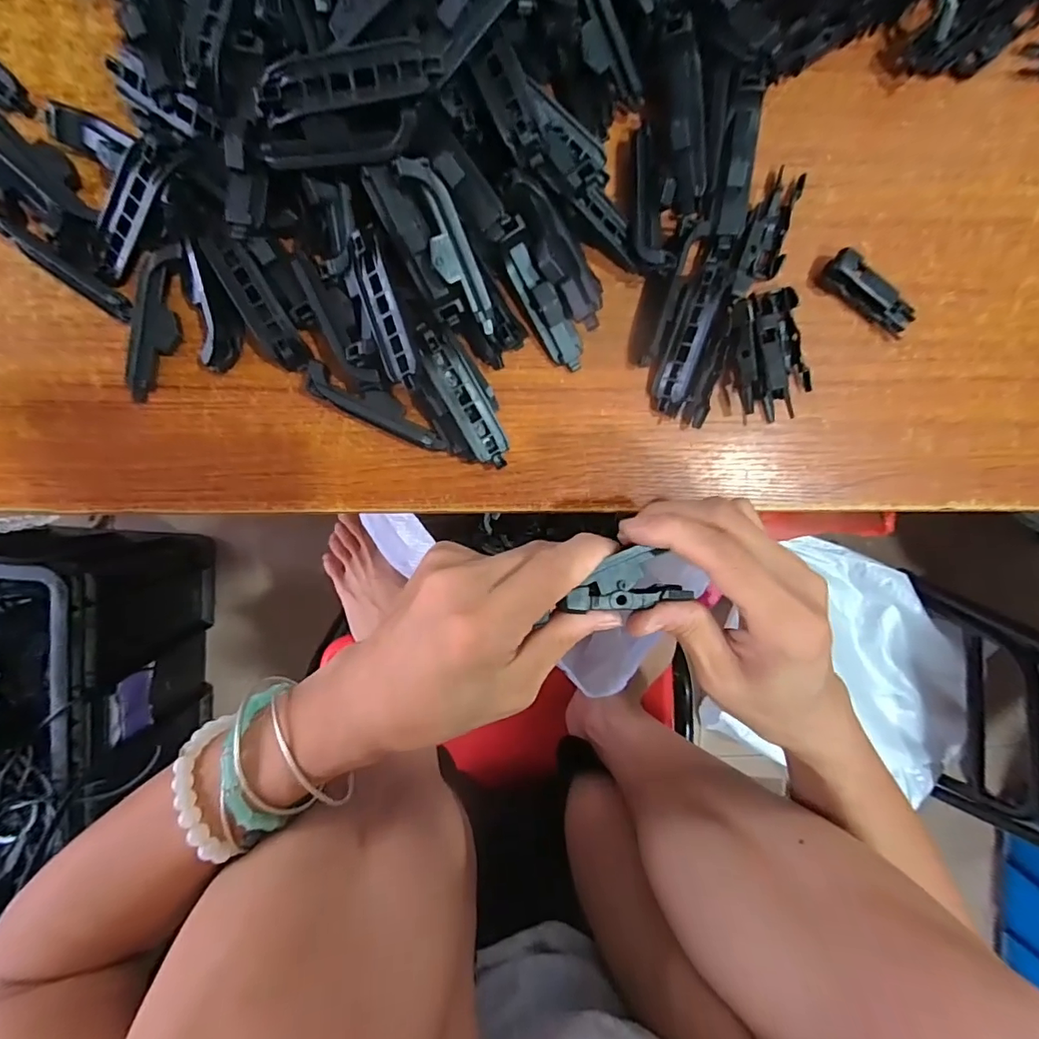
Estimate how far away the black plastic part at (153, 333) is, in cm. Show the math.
Endpoints: (166, 244), (146, 401)
Real size ≈ 7.7 cm
Apparent size = √((166 - 146)² + (401 - 244)²) = 158 px
Focal length ≈ 500 px
Depth = focal length · real size / apparent size = 500 · 7.7 / 158 = 24.4 cm
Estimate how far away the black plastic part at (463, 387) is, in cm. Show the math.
Endpoints: (428, 326), (487, 465)
Real size ≈ 7.5 cm
Apparent size = √((487 - 428)² + (465 - 326)²) = 151 px
Depth = focal length · real size / apparent size = 500 · 7.5 / 151 = 24.8 cm
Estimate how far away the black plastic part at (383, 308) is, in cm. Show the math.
Endpoints: (356, 231), (409, 387)
Real size ≈ 7.6 cm
Apparent size = √((409 - 356)² + (387 - 231)²) = 165 px
Depth = focal length · real size / apparent size = 500 · 7.6 / 165 = 23.0 cm
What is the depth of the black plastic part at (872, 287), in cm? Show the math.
Endpoints: (829, 259), (903, 332)
Real size ≈ 5.5 cm
Apparent size = √((903 - 829)² + (332 - 259)²) = 104 px
Depth = focal length · real size / apparent size = 500 · 5.5 / 104 = 26.4 cm
